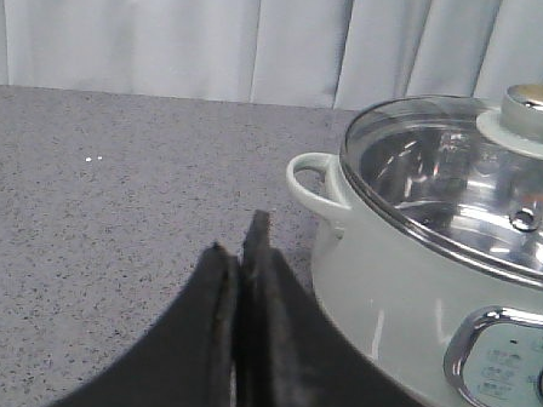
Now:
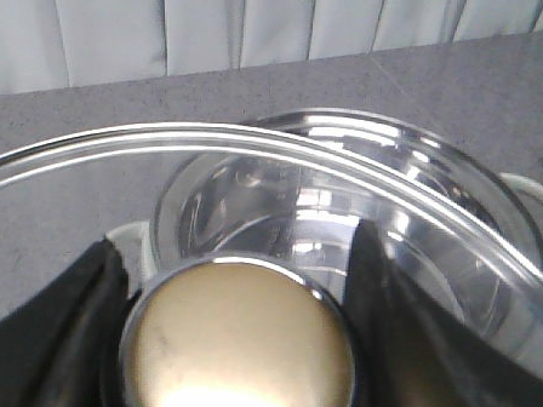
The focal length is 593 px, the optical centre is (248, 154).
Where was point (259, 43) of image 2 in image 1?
[422, 94]
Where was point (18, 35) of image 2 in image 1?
[221, 50]
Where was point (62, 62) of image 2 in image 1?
[249, 79]
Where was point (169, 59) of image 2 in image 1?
[338, 94]
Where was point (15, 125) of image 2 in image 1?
[203, 120]
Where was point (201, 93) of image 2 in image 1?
hidden
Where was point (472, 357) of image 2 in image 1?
on the gripper
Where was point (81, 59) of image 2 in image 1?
[265, 80]
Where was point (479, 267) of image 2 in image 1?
out of view
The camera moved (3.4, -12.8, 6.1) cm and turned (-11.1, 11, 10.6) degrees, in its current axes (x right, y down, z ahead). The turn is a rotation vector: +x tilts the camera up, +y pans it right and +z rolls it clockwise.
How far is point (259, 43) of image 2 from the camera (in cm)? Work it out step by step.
Match in image 1: (422, 94)
Lens distortion: small
With the camera's turn undone = (422, 94) rotated by (11.1, -11, -10.6) degrees = (284, -43)
Shift in y = -43 - 43 = -86 px
Pixels from centre = -43 - 154 = -197 px
Depth = (focal length × move down - pixels from centre × move ahead) / shift = (593 × (-12.8) - (-197) × 6.1) / (-86) = (-7590.4 - (-1201.7)) / (-86) = -6388.7 / (-86) = 74.3 cm
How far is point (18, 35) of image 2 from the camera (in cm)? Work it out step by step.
Match in image 1: (221, 50)
Lens distortion: small
With the camera's turn undone = (221, 50) rotated by (11.1, -11, -10.6) degrees = (68, -61)
Shift in y = -61 - 35 = -96 px
Pixels from centre = -61 - 154 = -215 px
Depth = (focal length × move down - pixels from centre × move ahead) / shift = (593 × (-12.8) - (-215) × 6.1) / (-96) = (-7590.4 - (-1311.5)) / (-96) = -6278.9 / (-96) = 65.4 cm
